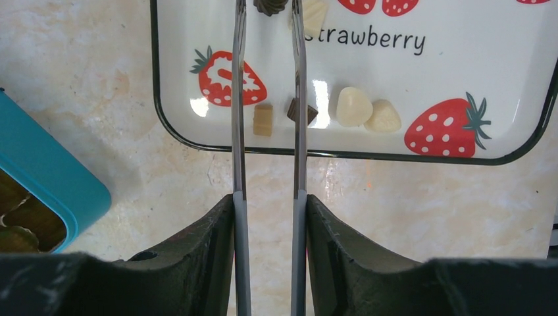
In the left-right direction, the teal box @ 37,162 is displaced from the claw by 18.8 centimetres left.
In the left-right direction, the strawberry tray @ 446,59 is displaced from the claw by 15.6 centimetres right.
The forward distance from the fingertips along the gripper's pointing direction to the strawberry tray @ 446,59 is 15.3 centimetres.
Ignoring sideways offset, the teal box @ 37,162 is ahead of the fingertips along the gripper's axis by 6.3 centimetres.
